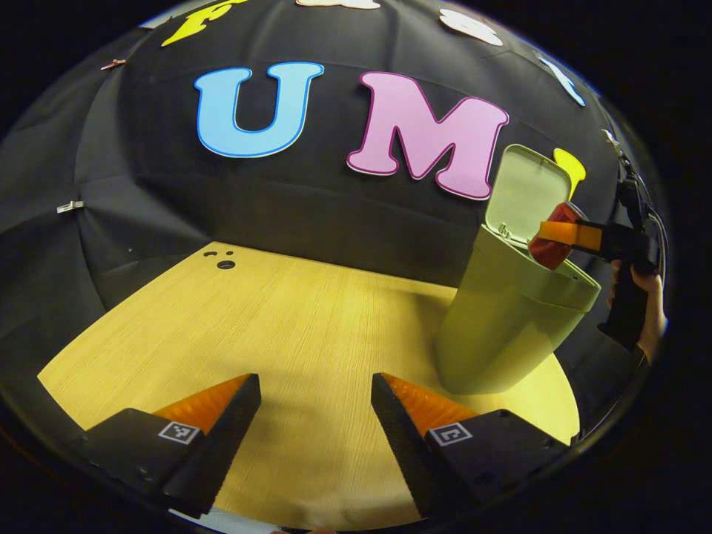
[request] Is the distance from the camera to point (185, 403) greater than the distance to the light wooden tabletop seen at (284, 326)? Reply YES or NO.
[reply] NO
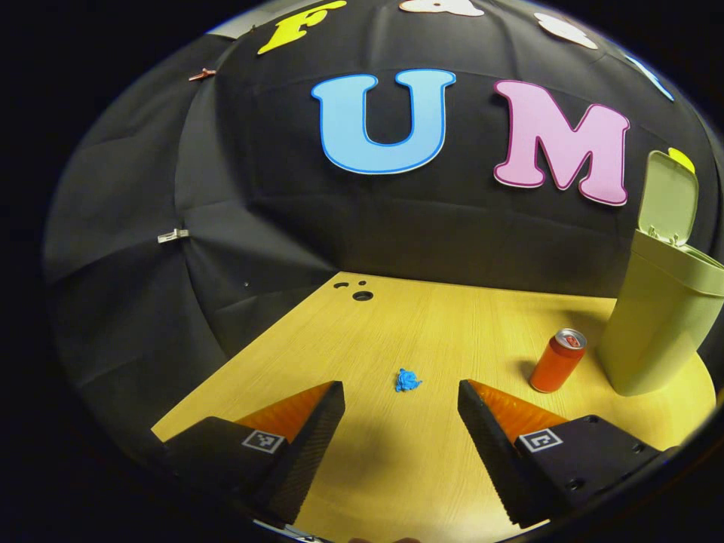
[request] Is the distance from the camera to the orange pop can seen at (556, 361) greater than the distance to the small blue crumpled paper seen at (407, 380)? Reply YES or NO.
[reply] NO
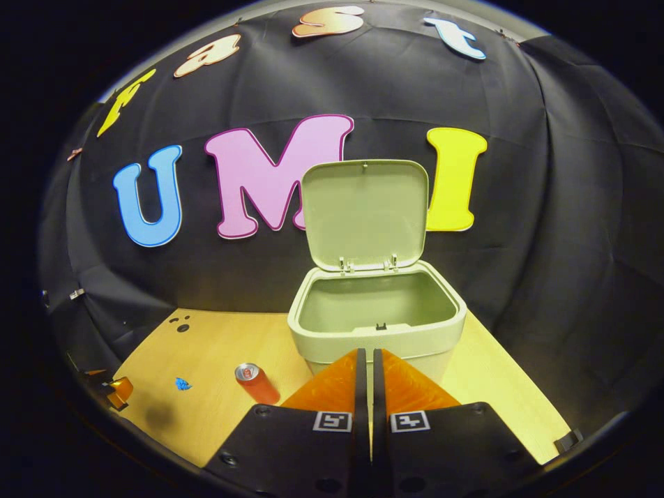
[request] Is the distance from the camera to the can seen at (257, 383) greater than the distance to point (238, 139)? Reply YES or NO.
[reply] NO
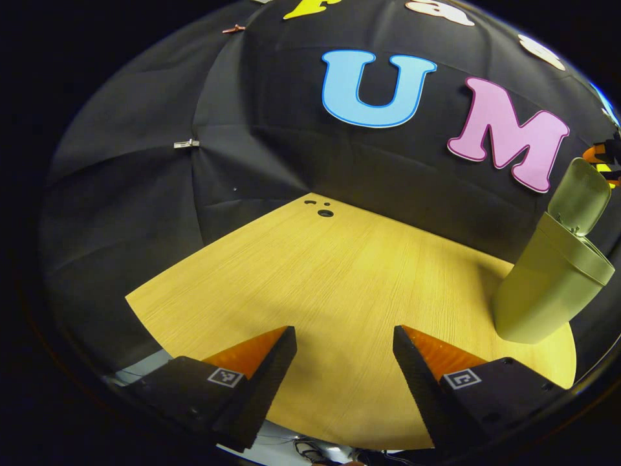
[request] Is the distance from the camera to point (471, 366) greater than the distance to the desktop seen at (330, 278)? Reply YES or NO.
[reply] NO
